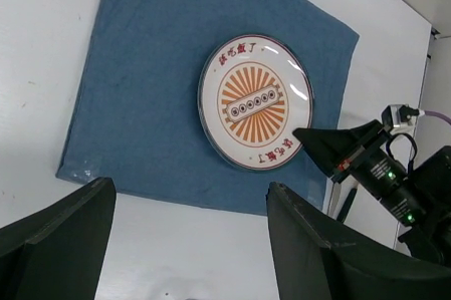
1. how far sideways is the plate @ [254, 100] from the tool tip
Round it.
right 0.08 metres
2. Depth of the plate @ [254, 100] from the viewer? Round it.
0.58 metres
